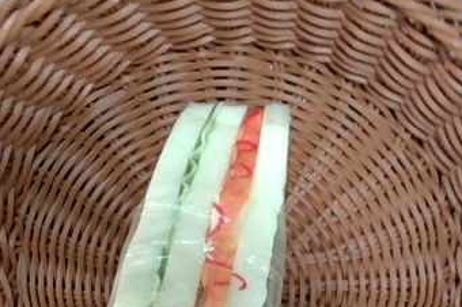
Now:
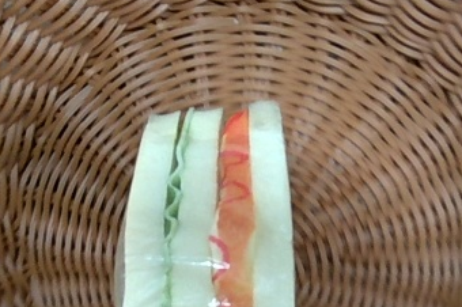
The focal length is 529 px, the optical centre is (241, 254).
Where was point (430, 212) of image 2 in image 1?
[404, 275]
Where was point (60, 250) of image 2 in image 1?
[56, 235]
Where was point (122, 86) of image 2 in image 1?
[154, 98]
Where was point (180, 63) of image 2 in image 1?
[212, 91]
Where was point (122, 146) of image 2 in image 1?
[141, 152]
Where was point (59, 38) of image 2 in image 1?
[108, 42]
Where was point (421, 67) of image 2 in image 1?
[423, 147]
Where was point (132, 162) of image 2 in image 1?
[145, 168]
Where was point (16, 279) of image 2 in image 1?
[6, 252]
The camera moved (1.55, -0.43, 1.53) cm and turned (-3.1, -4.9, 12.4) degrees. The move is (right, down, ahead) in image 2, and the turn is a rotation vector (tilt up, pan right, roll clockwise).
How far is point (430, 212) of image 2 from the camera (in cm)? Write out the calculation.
In image 1: (404, 275)
Lens distortion: small
Corrected for the turn = (404, 275) rotated by (3.1, 4.9, -12.4) degrees = (452, 205)
Shift in x = 452 − 430 = 22 px
Pixels from centre = 452 − 241 = 211 px
Depth = (focal length × move right − pixels from centre × move ahead) ÷ shift = (529 × 1.55 − 211 × 1.53) ÷ 22 = (819.95 − 322.83) ÷ 22 = 497.12 ÷ 22 = 22.6 cm
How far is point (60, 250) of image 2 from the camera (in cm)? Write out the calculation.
In image 1: (56, 235)
Lens distortion: small
Corrected for the turn = (56, 235) rotated by (3.1, 4.9, -12.4) degrees = (102, 242)
Shift in x = 102 − 60 = 42 px
Pixels from centre = 102 − 241 = -139 px
Depth = (focal length × move right − pixels from centre × move ahead) ÷ shift = (529 × 1.55 − (-139) × 1.53) ÷ 42 = (819.95 − (-212.67)) ÷ 42 = 1032.62 ÷ 42 = 24.6 cm
